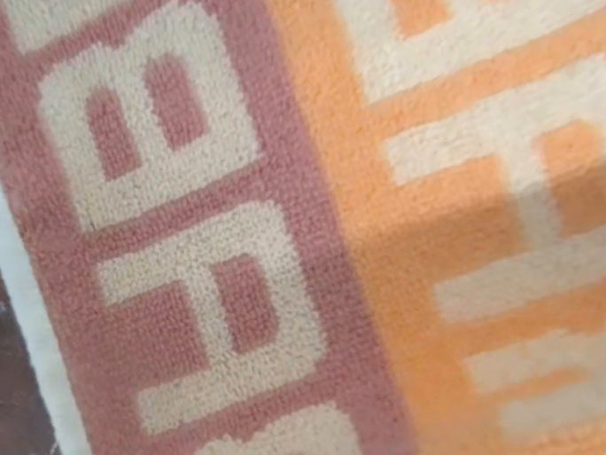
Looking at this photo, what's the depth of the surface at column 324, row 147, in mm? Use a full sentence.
The camera sees the surface at column 324, row 147 at a depth of 124 mm.
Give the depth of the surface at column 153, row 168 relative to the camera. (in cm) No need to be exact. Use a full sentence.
The z-distance from the camera to the surface at column 153, row 168 is 12 cm.
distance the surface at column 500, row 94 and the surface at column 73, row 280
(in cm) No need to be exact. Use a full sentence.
The surface at column 500, row 94 and the surface at column 73, row 280 are 9 cm apart.
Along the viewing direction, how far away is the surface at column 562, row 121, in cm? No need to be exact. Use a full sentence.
From where the picture was taken, the surface at column 562, row 121 is about 12 cm away.
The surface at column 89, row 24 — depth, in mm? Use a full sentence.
The camera sees the surface at column 89, row 24 at a depth of 124 mm.
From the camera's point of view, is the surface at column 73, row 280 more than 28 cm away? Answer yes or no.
No
